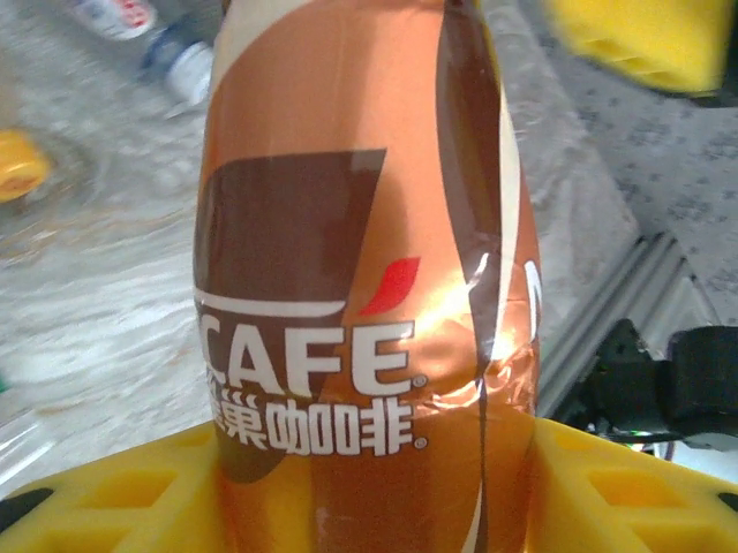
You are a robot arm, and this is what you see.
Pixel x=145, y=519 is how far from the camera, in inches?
2.2 in
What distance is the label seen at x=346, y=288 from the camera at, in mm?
57 mm
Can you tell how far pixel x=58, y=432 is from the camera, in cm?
21.1 cm
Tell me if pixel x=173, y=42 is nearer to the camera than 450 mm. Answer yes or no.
yes
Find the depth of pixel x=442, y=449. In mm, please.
60 mm
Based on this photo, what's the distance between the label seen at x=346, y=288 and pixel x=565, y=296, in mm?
446 mm
